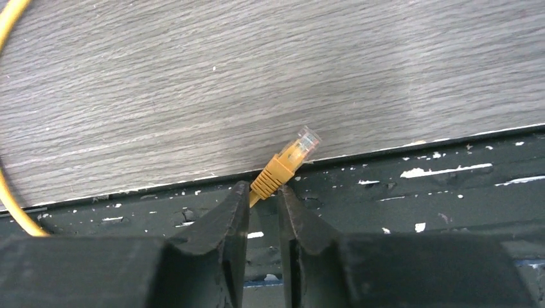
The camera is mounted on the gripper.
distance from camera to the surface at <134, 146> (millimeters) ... 162
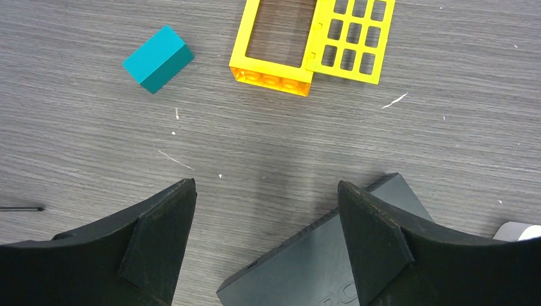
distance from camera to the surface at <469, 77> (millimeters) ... 229
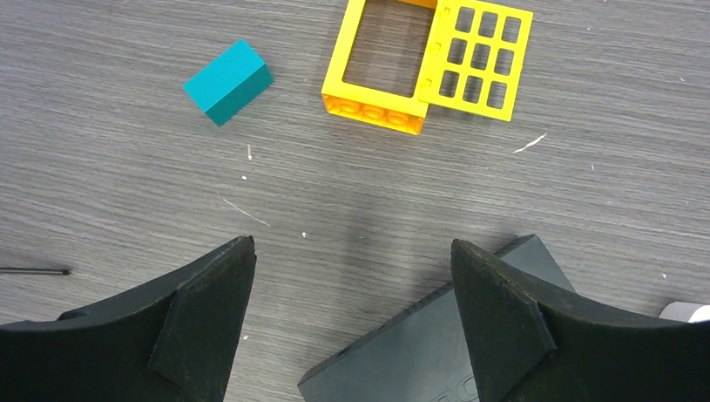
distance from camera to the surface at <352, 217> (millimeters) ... 242
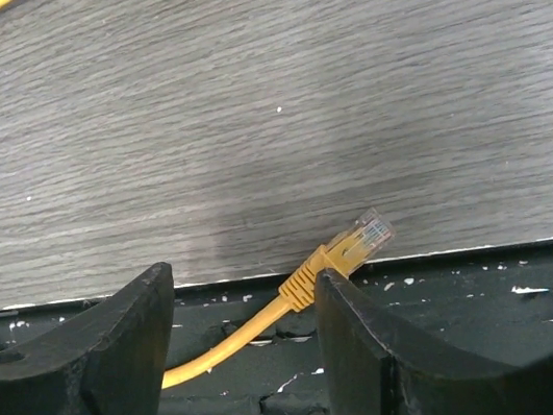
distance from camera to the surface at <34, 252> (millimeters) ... 189
